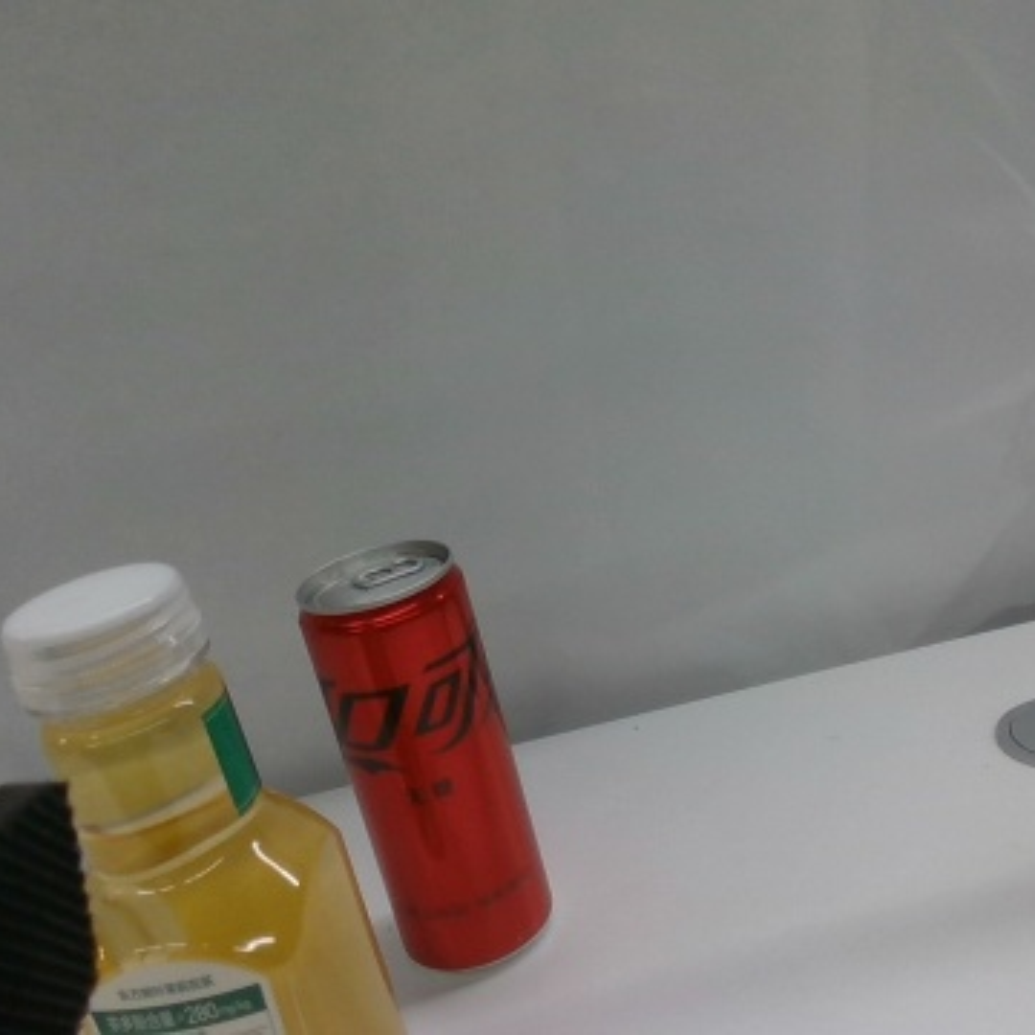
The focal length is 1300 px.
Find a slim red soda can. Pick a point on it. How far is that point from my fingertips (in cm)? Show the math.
Where the fingertips would meet: at (645, 875), depth: about 11.9 cm
Slim red soda can: at (429, 754), depth: about 43.0 cm
Ahead = object depth - fingertip depth = 43.0 - 11.9 = 31.1 cm
Right of the fingertips: about -5.2 cm
Down from the fingertips: about 4.4 cm
Distance = sqrt(ahead^2 + right^2 + down^2) = sqrt(31.1^2 + (-5.2)^2 + 4.4^2) = 31.8 cm
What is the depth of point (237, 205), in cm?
55.2
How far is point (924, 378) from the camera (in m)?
0.630
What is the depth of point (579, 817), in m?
0.550
